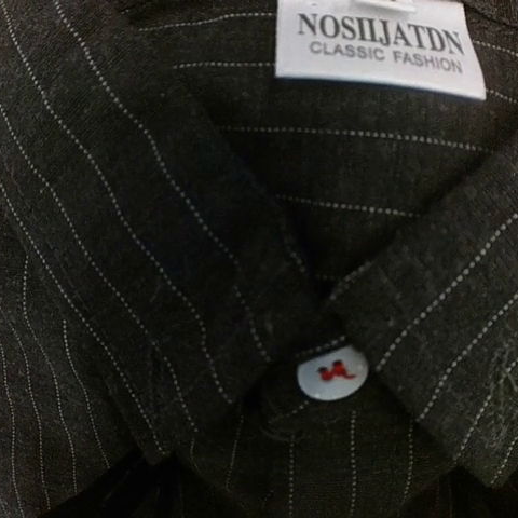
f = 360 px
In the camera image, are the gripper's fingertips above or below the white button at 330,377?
Below
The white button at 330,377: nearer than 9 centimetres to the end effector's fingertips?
Yes
